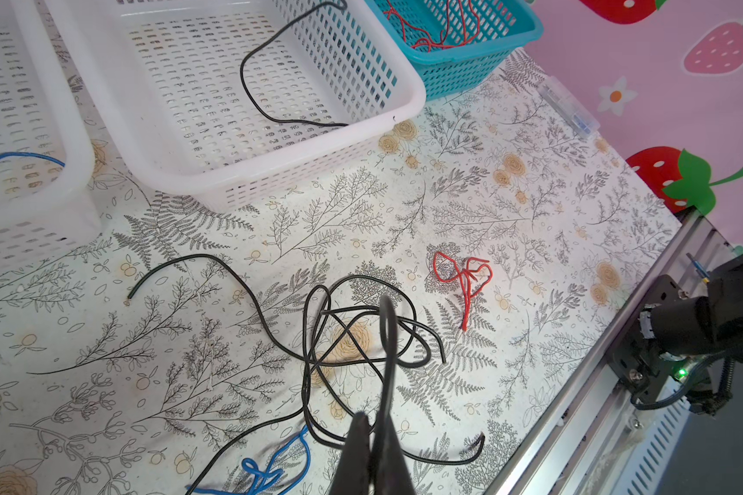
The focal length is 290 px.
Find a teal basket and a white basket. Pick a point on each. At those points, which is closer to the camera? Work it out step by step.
Teal basket: pixel (453, 70), depth ≈ 38.7 cm
White basket: pixel (160, 43), depth ≈ 35.1 cm
Depths: 35.1 < 38.7
Closer to the camera: white basket
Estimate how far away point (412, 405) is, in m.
0.288
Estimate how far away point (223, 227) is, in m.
0.300
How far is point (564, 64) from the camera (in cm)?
59.9
